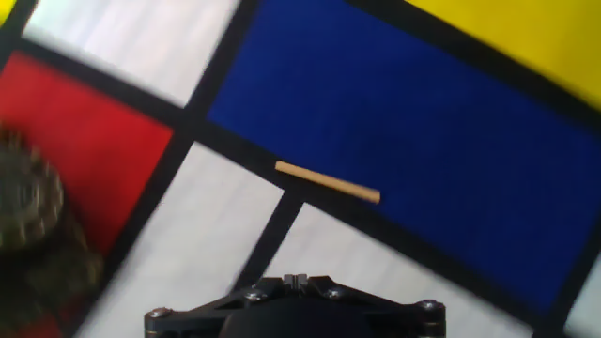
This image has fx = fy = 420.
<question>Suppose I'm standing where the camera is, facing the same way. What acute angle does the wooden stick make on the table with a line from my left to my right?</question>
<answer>19 deg</answer>
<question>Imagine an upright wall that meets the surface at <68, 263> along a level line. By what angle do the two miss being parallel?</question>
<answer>45 deg</answer>
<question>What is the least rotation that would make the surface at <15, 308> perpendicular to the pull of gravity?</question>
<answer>49 deg</answer>
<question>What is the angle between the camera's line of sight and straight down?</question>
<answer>1 deg</answer>
